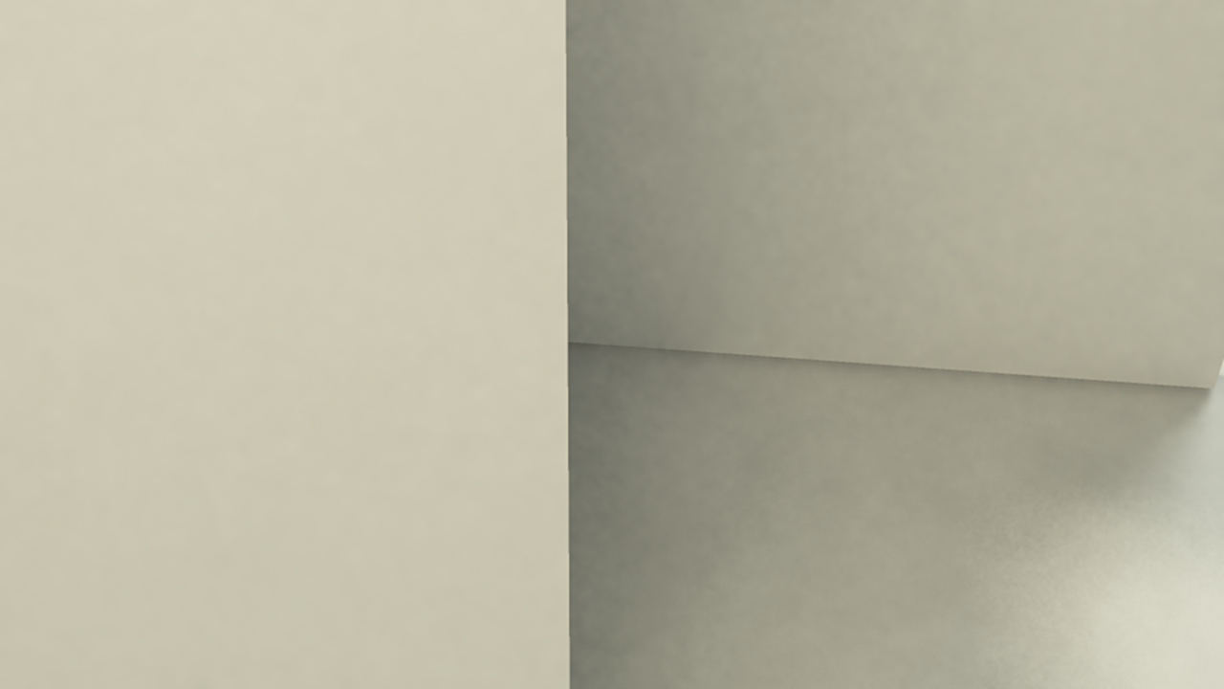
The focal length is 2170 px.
Along the camera's viewing axis, the point at column 976, row 268 is one hundred one centimetres out.
Between the point at column 364, row 366 and the point at column 1177, row 441, the one closer to the camera is the point at column 364, row 366.
Relative to the camera, the point at column 775, row 166 sits at a depth of ninety-seven centimetres.
From where the picture was taken, the point at column 669, row 636 is about ninety-five centimetres away.
The range from the camera to the point at column 820, row 296 is one hundred three centimetres.
The point at column 854, row 484 sits one hundred one centimetres from the camera.
